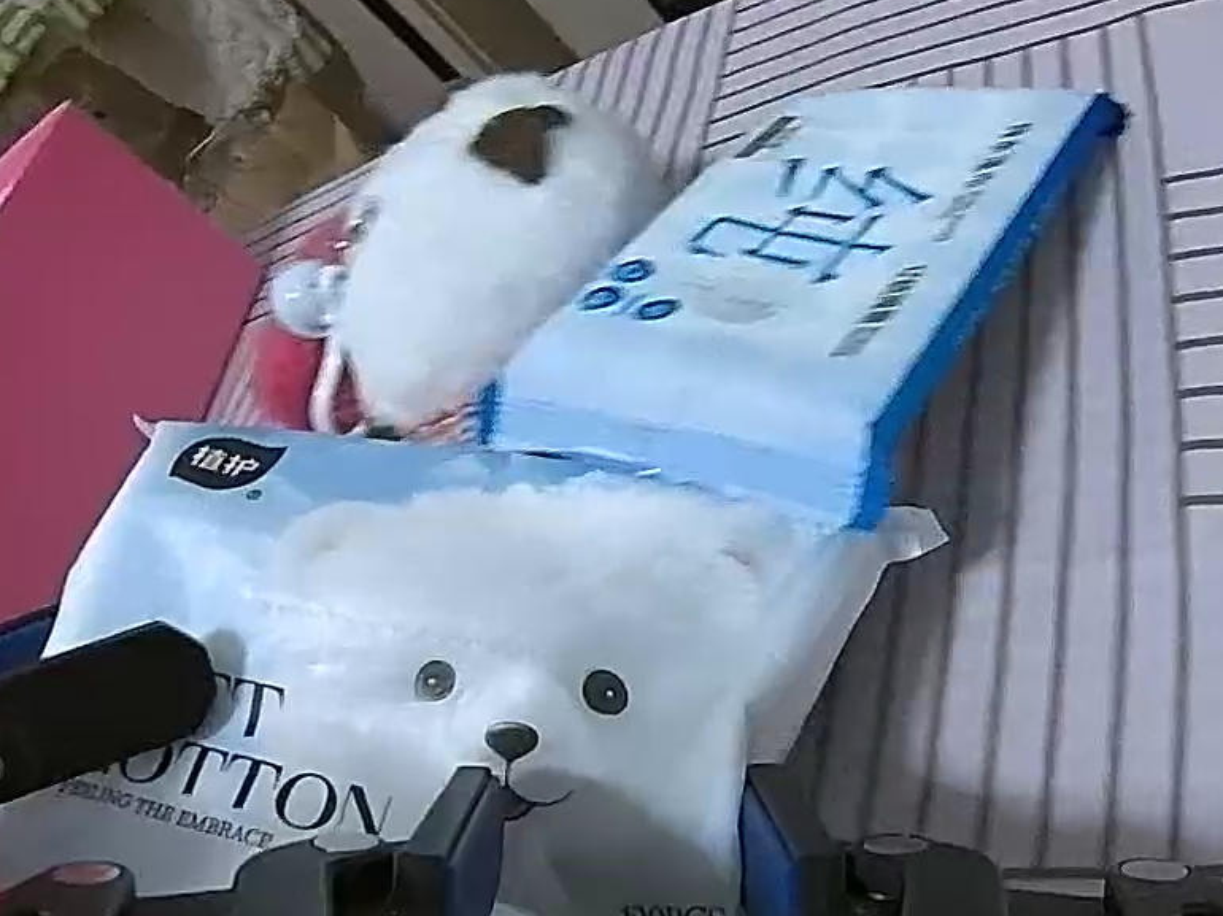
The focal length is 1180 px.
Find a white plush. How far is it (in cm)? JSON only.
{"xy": [467, 250], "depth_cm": 23.8}
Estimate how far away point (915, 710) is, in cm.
18.2
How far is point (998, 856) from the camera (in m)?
0.16
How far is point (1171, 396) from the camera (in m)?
0.18
